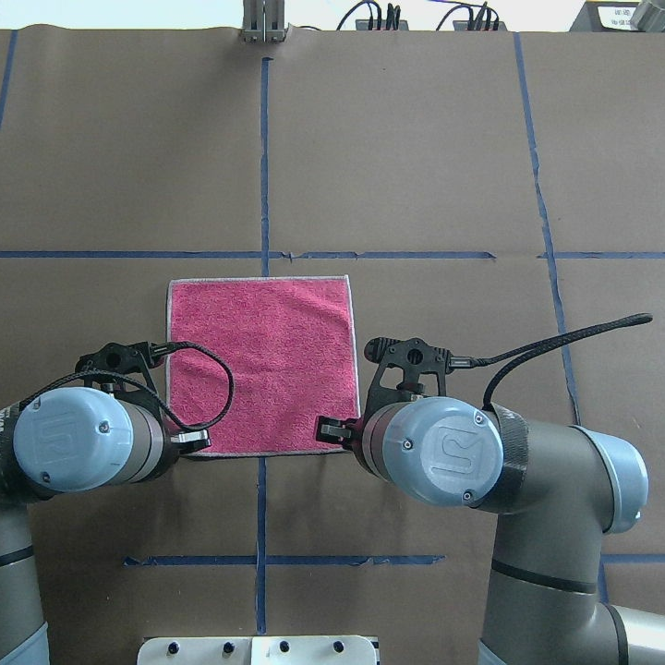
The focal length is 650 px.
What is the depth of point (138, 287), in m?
0.880
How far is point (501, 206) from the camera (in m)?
0.931
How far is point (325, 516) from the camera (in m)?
0.772
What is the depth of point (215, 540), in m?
0.763
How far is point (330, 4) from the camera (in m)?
1.203
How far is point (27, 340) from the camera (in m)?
0.853
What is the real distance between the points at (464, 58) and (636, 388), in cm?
56.7
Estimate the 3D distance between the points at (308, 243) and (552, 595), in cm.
56.2
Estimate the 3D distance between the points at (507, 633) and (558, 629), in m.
0.035
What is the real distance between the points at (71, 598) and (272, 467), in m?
0.273
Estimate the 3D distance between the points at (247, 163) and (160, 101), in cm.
17.7
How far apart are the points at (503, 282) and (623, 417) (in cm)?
23.0
